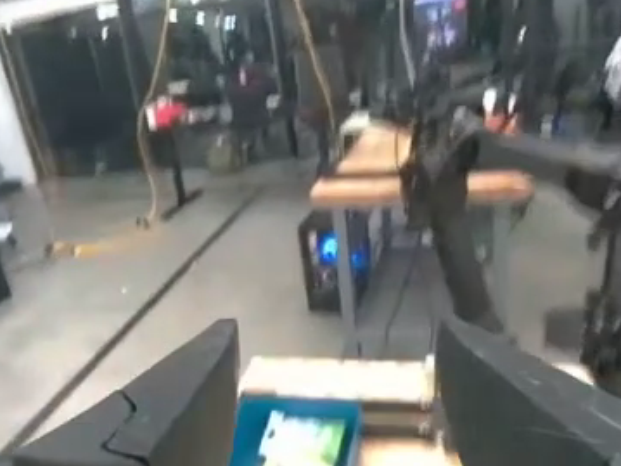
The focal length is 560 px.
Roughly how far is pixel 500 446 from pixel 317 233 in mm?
2687

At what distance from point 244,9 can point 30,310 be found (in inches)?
116.38

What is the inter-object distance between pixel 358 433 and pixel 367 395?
128 millimetres

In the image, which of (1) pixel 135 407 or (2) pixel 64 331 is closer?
(1) pixel 135 407

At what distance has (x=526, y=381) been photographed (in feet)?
0.255

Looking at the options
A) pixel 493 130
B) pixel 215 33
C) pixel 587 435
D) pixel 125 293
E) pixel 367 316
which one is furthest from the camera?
pixel 215 33

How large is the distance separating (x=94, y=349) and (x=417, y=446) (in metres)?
2.478

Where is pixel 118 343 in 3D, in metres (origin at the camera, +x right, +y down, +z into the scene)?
(-1.015, 0.585, 2.912)

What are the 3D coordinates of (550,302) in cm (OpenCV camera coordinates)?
(118.6, 34.3, 279.4)

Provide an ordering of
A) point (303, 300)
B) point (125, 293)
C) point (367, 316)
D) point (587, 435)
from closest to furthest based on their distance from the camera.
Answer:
point (587, 435), point (367, 316), point (303, 300), point (125, 293)

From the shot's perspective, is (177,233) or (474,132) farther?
(177,233)

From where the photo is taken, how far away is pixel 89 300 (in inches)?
136.47

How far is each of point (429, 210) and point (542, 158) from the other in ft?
0.565

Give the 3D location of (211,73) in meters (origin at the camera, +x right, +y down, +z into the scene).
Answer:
(-0.882, -1.416, 4.986)

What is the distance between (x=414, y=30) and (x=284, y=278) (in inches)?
67.48

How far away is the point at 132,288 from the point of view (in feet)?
11.635

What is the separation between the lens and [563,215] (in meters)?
3.792

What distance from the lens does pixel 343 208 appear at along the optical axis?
2170 millimetres

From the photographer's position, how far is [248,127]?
507.7 centimetres

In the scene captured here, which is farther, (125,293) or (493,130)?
(125,293)

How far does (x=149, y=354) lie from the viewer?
2.783m

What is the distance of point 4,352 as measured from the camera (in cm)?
299.1

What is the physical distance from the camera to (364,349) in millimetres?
2369
